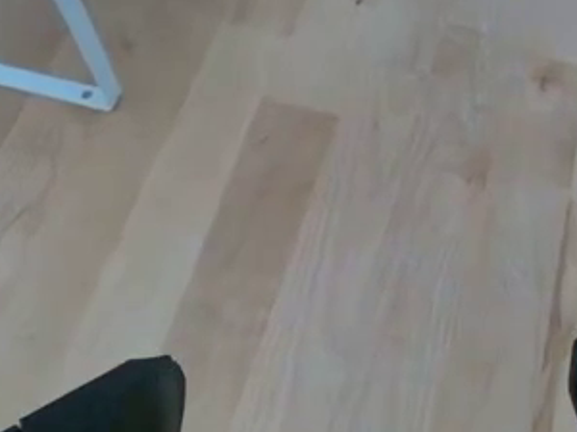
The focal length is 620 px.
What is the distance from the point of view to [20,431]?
0.07m

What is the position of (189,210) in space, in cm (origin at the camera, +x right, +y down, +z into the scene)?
(-5.5, -0.3, 35.3)

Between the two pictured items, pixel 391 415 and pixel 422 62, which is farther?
pixel 422 62

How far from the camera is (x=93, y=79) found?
0.40 m

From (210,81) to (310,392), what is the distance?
20.2cm

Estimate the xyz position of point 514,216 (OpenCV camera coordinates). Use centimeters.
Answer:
(12.5, 0.0, 34.0)

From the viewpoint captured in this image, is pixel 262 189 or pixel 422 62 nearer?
pixel 262 189

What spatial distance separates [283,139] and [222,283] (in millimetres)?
96

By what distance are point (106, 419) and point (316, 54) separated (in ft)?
1.15

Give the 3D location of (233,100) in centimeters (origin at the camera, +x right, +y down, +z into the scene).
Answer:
(-3.3, -7.0, 38.6)

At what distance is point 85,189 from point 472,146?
0.737 ft

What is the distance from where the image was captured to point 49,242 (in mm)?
349

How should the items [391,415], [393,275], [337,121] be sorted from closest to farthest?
[391,415] < [393,275] < [337,121]

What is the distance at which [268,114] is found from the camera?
0.38 meters

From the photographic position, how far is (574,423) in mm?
288

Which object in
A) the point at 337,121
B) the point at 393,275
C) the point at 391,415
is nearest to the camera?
the point at 391,415

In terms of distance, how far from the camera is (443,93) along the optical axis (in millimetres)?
381

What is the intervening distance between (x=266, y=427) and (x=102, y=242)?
136mm

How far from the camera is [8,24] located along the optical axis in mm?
426

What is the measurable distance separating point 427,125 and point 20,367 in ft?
0.85

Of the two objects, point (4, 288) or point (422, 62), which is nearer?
point (4, 288)

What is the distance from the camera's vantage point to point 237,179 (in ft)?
1.18

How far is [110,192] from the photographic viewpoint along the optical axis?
36.1 centimetres
